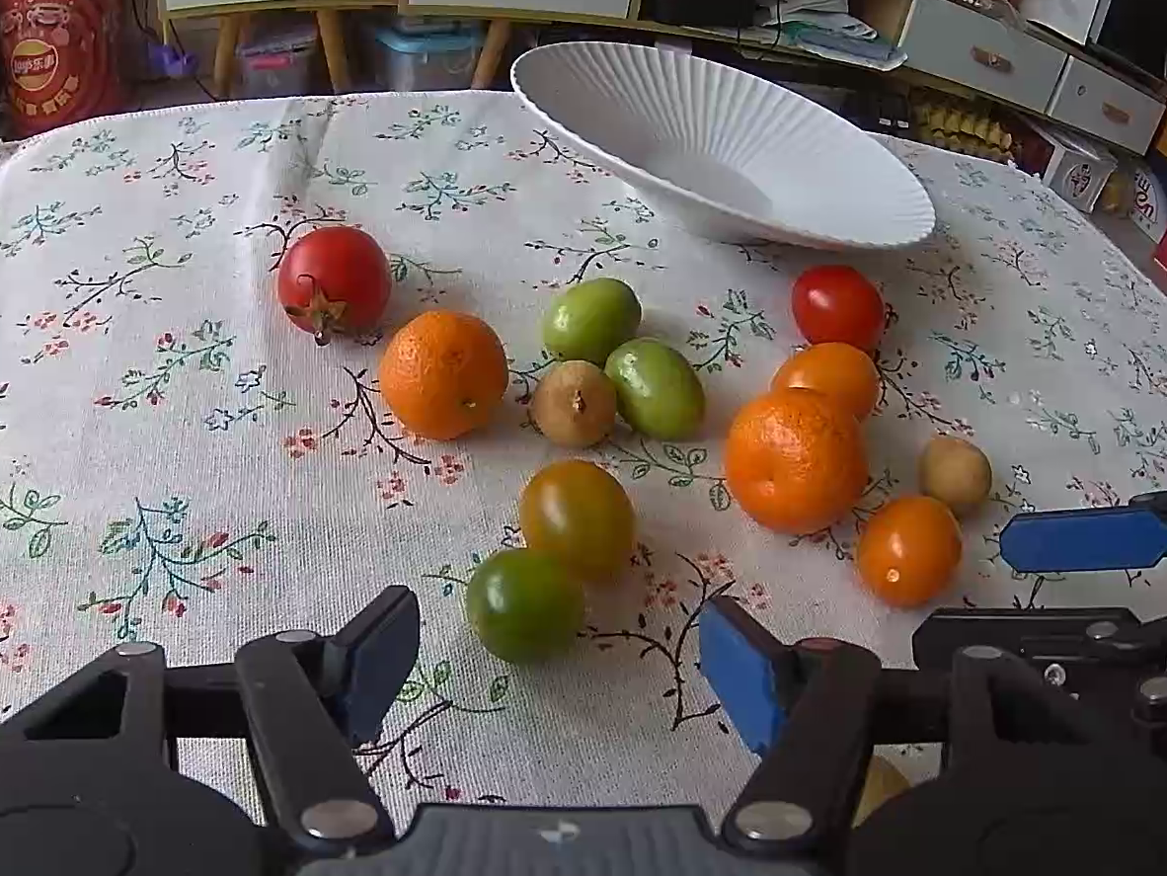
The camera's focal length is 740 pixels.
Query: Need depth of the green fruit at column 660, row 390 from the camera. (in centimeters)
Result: 21.6
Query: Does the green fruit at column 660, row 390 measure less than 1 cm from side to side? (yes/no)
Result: No
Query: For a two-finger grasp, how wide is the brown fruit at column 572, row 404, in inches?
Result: 1.0
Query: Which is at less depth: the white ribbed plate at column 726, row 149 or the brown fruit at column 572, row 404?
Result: brown fruit
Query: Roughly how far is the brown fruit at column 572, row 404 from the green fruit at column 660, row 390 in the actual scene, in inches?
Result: 1.1
